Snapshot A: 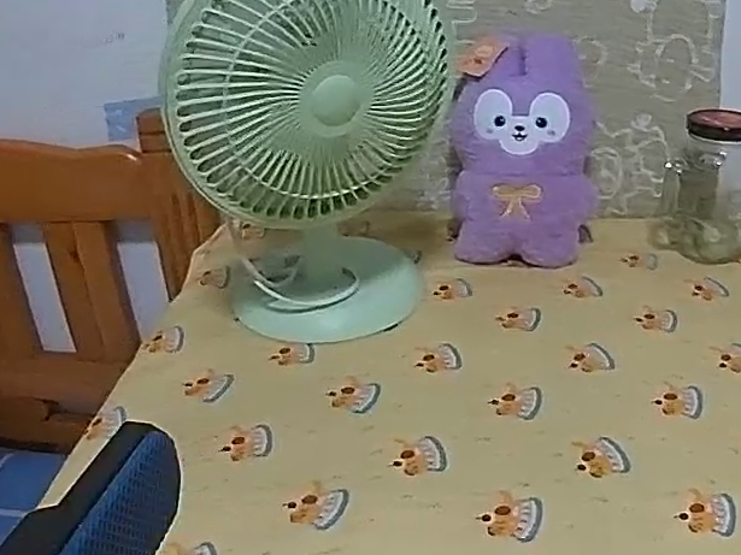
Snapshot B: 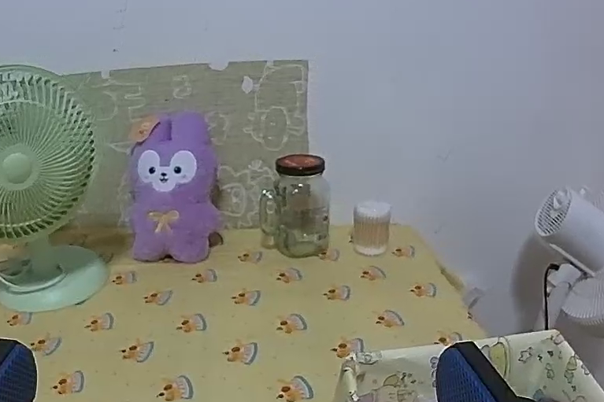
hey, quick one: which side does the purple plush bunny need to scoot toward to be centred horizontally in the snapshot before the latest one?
Left

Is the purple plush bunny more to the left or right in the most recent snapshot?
Left

